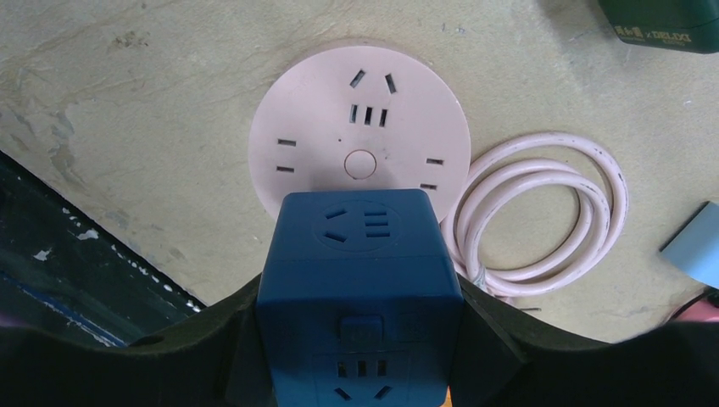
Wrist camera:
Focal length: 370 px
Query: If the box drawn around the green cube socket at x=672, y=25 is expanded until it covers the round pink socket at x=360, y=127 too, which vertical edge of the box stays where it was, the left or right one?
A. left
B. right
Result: B.
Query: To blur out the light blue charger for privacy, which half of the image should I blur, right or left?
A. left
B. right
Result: B.
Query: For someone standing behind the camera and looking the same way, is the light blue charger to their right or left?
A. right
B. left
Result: A.
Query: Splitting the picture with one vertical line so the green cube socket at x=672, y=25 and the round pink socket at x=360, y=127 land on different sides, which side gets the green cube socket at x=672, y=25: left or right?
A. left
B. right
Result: B.
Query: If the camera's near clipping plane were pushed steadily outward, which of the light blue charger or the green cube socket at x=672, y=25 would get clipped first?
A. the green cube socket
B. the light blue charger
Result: A.
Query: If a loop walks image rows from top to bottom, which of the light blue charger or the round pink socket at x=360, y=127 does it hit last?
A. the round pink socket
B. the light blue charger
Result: B.
